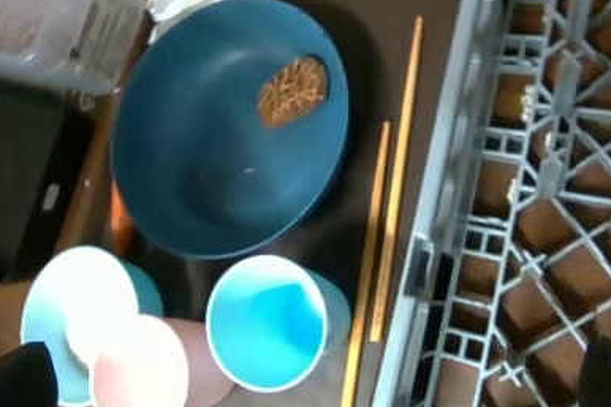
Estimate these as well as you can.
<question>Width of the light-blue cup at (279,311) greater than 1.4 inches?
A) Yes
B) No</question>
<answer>A</answer>
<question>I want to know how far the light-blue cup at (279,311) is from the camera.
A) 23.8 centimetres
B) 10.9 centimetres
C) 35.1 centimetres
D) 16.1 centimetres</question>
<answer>C</answer>
